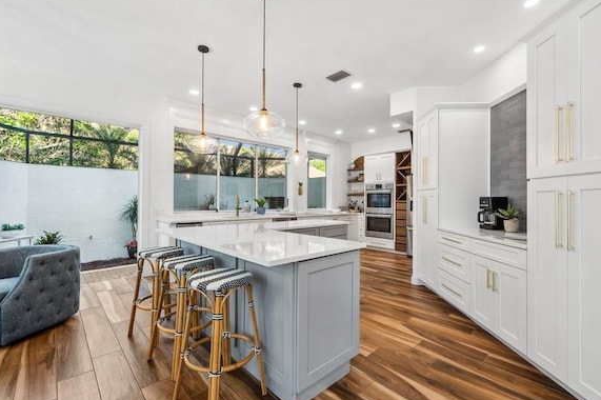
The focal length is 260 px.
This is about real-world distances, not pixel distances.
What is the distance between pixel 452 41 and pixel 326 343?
10.4 ft

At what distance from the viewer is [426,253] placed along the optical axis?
360 centimetres

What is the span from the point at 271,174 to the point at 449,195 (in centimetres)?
383

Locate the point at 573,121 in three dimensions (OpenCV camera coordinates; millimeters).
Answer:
(1684, -485, 1616)

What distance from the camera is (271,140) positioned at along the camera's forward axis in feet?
19.1

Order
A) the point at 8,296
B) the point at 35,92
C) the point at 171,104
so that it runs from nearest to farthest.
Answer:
1. the point at 8,296
2. the point at 35,92
3. the point at 171,104

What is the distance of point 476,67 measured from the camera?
10.9 feet

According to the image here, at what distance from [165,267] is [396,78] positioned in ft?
11.9

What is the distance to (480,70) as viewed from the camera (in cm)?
336

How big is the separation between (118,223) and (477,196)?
21.5 feet

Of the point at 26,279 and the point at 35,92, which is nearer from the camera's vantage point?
the point at 26,279

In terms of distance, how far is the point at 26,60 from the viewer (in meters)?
3.10

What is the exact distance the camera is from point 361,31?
2560 millimetres

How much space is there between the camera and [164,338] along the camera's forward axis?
232 cm

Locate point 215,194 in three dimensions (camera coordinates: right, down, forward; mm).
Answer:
(-1676, -116, 5091)

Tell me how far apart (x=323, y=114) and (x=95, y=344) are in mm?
4734

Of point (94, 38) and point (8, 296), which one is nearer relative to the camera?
point (8, 296)

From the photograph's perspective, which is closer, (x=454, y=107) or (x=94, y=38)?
(x=94, y=38)

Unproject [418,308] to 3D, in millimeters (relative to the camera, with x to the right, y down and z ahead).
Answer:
(1351, 1248, 2988)

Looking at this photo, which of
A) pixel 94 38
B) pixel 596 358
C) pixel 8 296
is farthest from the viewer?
pixel 94 38

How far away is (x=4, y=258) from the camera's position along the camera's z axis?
257 centimetres

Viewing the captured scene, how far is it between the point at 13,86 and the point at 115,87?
3.48 ft

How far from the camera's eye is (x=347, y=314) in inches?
72.0
